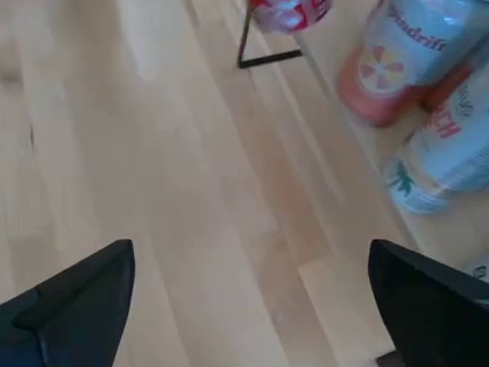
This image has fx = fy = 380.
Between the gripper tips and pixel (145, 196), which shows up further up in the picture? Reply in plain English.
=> In the picture, pixel (145, 196) appears further up.
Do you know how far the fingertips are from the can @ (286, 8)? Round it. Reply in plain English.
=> The gap from the gripper tips to the can @ (286, 8) is around 9 inches.
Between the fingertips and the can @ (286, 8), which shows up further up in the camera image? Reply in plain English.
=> In the camera image, the can @ (286, 8) appears further up.
